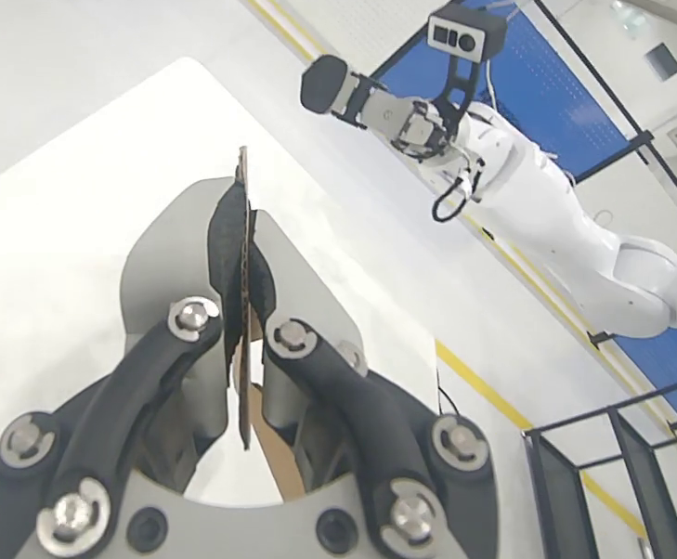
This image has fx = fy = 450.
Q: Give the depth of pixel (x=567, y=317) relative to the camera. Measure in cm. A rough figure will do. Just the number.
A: 375
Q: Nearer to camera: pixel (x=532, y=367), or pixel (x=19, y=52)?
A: pixel (x=19, y=52)
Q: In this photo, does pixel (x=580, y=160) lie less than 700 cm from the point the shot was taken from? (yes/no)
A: yes
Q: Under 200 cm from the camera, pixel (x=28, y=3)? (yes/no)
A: yes
